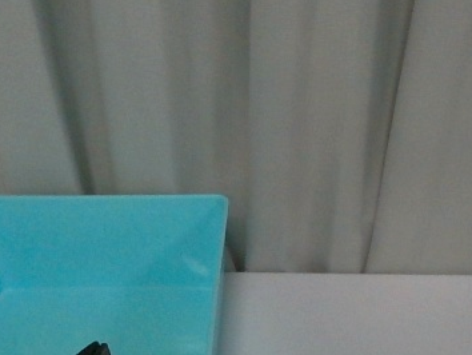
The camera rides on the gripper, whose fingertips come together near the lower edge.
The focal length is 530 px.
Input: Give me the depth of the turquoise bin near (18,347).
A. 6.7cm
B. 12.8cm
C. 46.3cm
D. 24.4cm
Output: C
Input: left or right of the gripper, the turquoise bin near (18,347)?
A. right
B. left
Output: B
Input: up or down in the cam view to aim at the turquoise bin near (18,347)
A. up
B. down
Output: B
